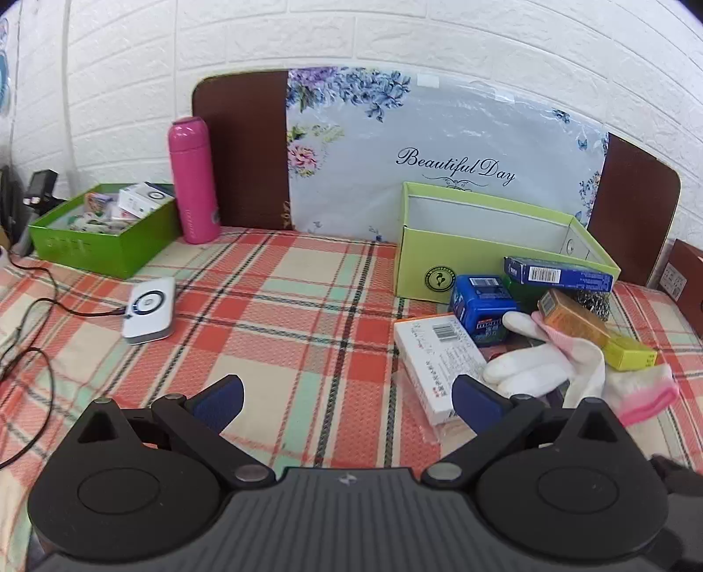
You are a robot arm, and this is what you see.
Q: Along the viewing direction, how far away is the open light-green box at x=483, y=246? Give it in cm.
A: roughly 31.1 cm
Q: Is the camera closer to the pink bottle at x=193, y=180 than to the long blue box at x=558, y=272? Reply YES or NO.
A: NO
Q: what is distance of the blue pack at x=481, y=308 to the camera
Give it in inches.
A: roughly 11.3 in
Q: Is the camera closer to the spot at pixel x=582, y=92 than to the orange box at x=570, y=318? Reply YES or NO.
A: NO
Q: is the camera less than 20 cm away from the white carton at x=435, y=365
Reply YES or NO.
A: NO
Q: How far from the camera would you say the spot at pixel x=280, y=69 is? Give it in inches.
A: roughly 14.8 in
